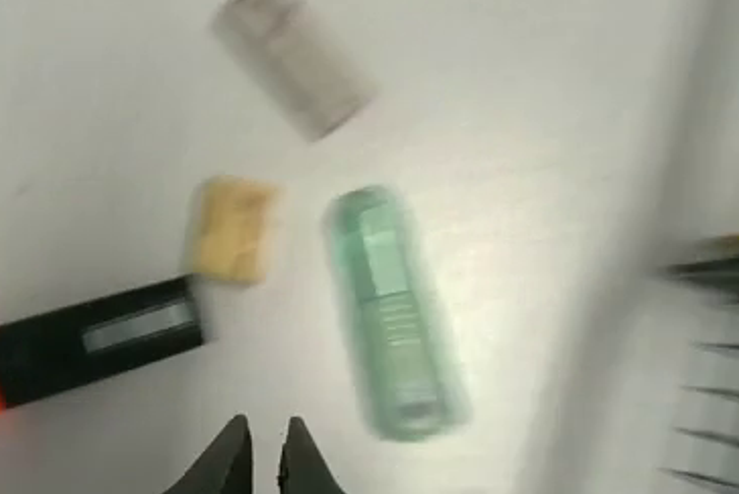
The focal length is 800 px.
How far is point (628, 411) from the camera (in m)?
0.283
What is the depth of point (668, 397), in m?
0.284
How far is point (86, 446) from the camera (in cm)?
27.9
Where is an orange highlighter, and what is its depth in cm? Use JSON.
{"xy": [45, 350], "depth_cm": 26.2}
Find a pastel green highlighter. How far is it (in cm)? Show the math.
Position in the image: (392, 316)
Opposite edges: (347, 194), (426, 438)
Span in the image = √((426 - 347)² + (438 - 194)²) = 256 px
Real span ≈ 9.0 cm
Depth = focal length · real span / span in the image = 800 · 9.0 / 256 = 28.1 cm
